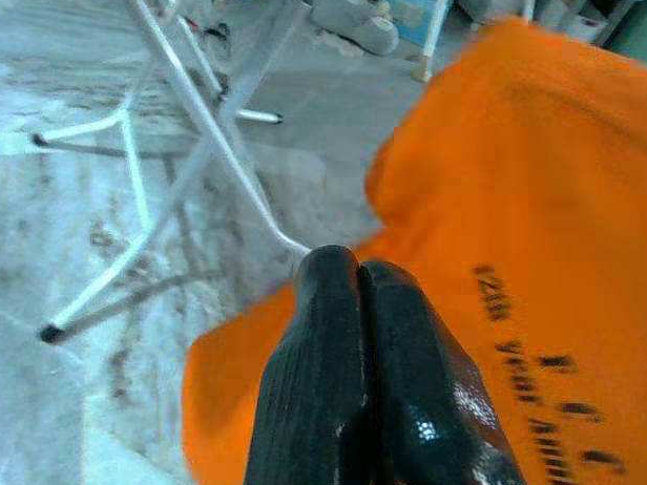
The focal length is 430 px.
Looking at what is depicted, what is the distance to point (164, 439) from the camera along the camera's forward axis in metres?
0.682

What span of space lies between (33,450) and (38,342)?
174mm

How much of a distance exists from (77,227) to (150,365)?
1.117 feet

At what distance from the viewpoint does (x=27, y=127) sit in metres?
0.990

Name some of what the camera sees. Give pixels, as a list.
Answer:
- orange garment (536, 203)

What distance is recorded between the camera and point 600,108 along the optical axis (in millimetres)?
210

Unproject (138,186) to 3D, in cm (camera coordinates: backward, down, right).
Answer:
(-79.8, -10.4, -34.4)

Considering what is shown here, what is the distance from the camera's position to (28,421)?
656mm

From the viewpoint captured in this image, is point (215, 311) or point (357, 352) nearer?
point (357, 352)

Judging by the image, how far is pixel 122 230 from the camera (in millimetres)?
891

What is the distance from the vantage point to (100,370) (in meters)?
0.723

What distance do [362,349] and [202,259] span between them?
2.850 ft

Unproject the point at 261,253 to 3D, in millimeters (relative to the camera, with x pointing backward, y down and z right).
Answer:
(-935, 25, -135)

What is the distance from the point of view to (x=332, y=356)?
60 millimetres

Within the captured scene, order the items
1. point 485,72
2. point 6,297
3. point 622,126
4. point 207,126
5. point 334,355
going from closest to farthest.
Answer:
point 334,355 < point 622,126 < point 485,72 < point 207,126 < point 6,297

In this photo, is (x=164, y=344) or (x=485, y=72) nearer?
(x=485, y=72)

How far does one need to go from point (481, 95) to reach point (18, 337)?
808 millimetres

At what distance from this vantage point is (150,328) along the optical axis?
0.785 meters
